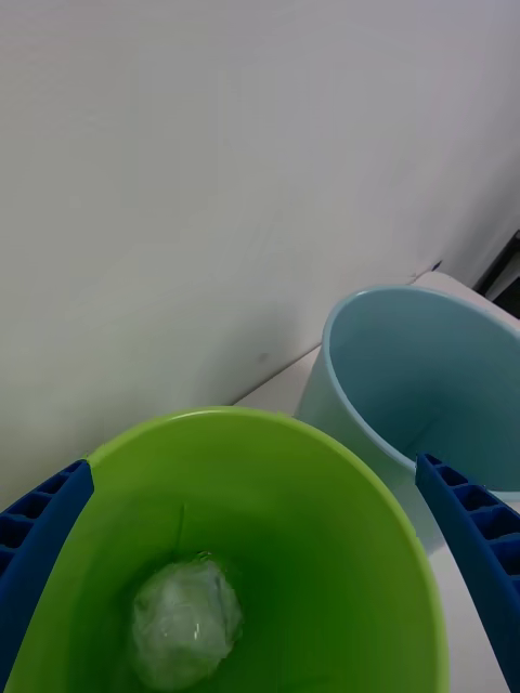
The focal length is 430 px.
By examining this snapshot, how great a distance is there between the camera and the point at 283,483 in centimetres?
24.3

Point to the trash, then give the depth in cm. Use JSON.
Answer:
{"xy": [185, 624], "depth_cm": 28.8}

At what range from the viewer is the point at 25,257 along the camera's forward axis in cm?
21.1

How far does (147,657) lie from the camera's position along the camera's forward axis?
28.4 centimetres

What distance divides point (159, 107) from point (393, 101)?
0.758 feet

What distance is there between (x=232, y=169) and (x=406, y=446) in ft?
0.976

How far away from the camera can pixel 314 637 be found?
0.246 metres

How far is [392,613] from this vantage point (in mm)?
189

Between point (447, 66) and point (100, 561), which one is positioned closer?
point (100, 561)

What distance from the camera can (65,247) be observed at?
22.3cm

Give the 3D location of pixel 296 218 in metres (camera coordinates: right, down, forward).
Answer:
(0.032, -0.110, 0.359)

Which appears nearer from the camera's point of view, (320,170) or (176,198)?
(176,198)

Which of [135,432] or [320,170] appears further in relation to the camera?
[320,170]

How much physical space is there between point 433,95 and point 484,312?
0.730ft

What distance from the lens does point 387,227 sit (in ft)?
1.661

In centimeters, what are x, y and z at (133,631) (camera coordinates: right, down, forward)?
(-8.6, 19.5, 29.0)

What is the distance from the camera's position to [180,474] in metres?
0.238

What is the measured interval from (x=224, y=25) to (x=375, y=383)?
0.287m
